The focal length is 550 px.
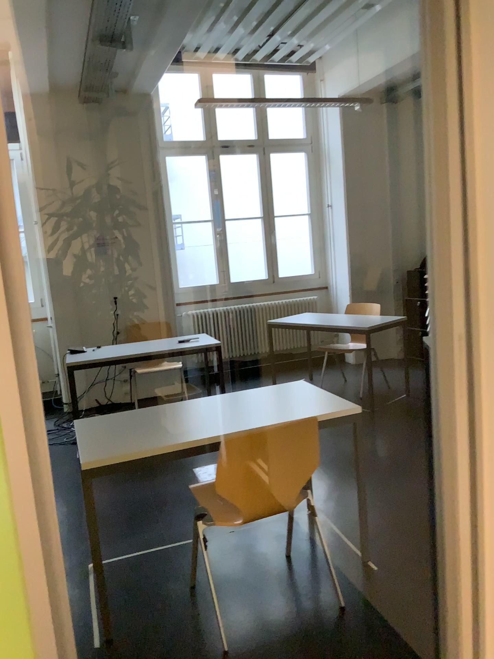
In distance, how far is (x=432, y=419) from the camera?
5.04 feet

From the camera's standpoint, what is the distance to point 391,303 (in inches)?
68.4

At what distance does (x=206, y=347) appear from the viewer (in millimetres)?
4441

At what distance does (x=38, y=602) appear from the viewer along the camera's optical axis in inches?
44.1

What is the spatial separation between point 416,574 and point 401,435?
45cm

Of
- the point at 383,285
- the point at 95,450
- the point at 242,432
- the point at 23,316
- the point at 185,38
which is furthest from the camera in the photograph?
the point at 185,38

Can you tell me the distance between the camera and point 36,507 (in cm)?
111

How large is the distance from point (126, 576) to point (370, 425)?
1364 millimetres

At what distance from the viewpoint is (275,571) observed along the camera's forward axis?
8.07 ft

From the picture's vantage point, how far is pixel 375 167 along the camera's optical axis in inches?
66.2

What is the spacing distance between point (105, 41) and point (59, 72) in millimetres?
657

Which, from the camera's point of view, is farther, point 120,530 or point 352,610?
point 120,530

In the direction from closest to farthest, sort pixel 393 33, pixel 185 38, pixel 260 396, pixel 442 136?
pixel 442 136 → pixel 393 33 → pixel 260 396 → pixel 185 38

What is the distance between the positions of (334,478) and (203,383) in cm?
259

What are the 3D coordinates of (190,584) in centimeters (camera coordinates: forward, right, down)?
(241, -24, 115)

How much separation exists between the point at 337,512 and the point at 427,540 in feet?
2.14

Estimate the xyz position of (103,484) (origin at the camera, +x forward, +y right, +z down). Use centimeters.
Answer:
(348, -91, 103)

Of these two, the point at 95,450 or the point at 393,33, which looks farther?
the point at 95,450

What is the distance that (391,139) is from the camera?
161cm

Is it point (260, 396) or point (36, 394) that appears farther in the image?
point (260, 396)

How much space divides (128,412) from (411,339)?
4.69 feet

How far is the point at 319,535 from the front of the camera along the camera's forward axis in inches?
102

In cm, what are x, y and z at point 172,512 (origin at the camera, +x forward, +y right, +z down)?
(306, -41, 106)
